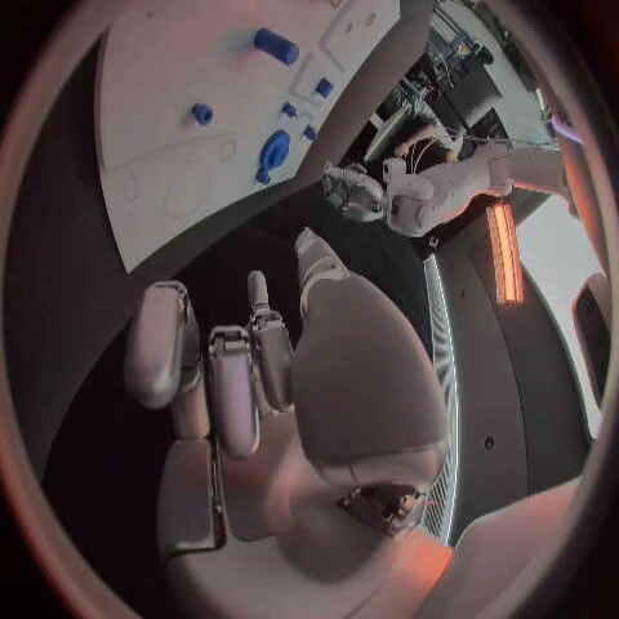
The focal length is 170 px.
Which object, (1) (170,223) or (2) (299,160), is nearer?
(1) (170,223)

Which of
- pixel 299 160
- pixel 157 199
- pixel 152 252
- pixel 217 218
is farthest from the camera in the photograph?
pixel 299 160

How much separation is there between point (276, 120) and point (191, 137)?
13.6 cm

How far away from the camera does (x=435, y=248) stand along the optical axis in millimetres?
2323

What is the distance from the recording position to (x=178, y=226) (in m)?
0.18

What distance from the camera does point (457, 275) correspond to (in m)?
1.72

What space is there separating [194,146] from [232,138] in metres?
0.06

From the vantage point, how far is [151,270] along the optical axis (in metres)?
0.19

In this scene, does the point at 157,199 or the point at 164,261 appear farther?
the point at 164,261

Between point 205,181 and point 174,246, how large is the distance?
97 millimetres

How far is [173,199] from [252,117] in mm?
120

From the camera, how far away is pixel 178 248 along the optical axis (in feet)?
0.73

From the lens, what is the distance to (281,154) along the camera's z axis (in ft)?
0.80

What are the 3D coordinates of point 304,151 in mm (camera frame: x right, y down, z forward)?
(2, -293, 343)

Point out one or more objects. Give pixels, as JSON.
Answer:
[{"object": "board", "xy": [168, 90]}]

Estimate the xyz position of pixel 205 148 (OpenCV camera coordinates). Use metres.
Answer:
(-0.105, -0.137, 0.138)

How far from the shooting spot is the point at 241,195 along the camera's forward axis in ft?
0.88

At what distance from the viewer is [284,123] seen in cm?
20.9
